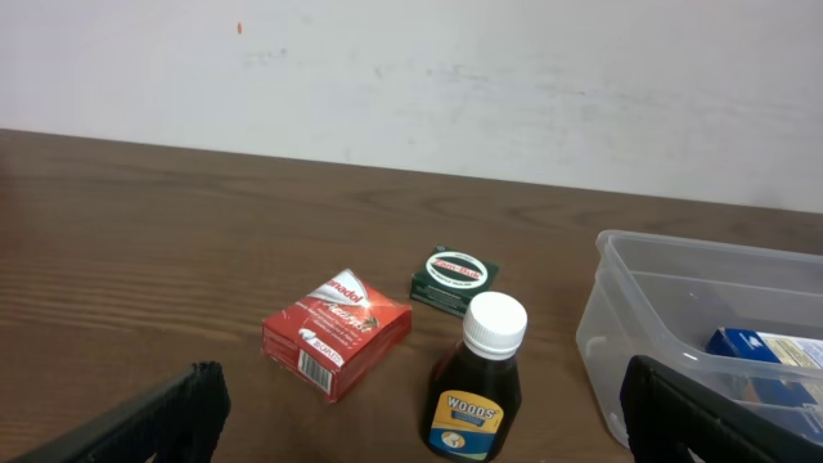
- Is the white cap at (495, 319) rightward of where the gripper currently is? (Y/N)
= Y.
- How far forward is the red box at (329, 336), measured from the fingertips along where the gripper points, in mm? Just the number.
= 150
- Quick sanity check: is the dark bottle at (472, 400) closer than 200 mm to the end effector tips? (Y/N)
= Y.
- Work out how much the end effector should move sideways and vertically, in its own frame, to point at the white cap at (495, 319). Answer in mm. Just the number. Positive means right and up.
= [40, -56]
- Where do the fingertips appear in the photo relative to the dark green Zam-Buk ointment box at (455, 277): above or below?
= Below.
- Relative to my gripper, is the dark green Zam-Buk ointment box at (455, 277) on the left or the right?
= right
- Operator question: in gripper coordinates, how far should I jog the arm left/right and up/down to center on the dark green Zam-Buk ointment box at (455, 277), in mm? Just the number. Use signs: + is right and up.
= [36, -126]
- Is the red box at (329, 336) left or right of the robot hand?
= left
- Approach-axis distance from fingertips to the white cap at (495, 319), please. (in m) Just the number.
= 0.093
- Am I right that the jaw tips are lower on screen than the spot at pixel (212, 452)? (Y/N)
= N.
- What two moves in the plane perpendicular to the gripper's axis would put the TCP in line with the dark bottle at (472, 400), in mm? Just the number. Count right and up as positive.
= [31, -105]
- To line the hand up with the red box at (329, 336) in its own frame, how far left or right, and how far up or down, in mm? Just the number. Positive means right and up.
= [-57, -114]
